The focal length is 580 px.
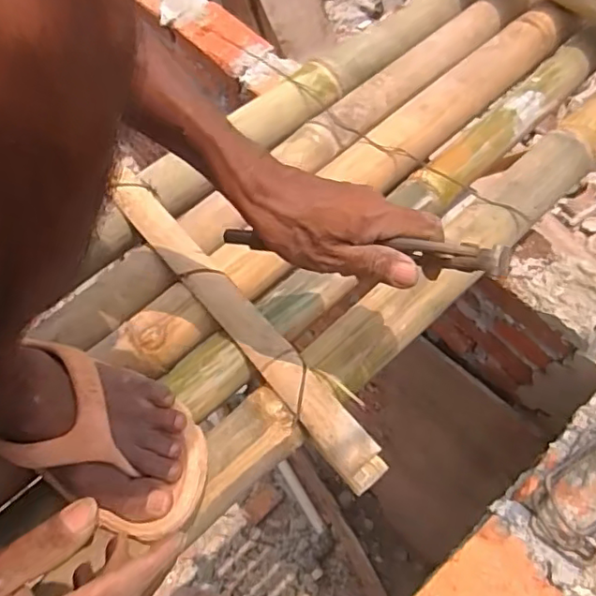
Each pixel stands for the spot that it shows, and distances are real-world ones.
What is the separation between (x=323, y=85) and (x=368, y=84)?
0.179ft

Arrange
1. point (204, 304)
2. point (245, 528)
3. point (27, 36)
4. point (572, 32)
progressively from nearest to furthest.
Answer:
1. point (27, 36)
2. point (204, 304)
3. point (572, 32)
4. point (245, 528)

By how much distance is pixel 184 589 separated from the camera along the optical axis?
2.226 metres

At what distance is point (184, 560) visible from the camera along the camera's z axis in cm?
229.1

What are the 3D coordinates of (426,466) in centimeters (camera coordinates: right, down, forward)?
(29.2, 37.9, 129.3)

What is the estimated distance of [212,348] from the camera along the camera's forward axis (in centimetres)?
53.6

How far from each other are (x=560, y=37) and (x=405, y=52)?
0.197 metres

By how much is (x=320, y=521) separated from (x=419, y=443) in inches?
46.05

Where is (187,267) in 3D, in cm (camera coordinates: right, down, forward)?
(-10.8, -3.0, 57.3)

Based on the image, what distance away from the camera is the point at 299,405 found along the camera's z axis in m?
0.493

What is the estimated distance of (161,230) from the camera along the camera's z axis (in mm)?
592

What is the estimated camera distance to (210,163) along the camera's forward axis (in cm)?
38.0

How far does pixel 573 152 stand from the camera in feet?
1.930

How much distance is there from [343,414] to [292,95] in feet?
1.301

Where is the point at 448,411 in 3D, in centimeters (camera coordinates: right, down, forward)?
(25.4, 19.1, 96.0)

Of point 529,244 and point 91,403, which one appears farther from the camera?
point 529,244

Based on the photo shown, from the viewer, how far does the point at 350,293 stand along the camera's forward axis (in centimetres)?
57.4

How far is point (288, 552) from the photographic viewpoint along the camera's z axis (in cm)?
221.4

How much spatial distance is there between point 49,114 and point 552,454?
0.510 m

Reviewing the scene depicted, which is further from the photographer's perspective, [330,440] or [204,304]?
[204,304]

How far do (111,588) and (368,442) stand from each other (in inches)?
8.90

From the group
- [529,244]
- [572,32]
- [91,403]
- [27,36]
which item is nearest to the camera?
[27,36]
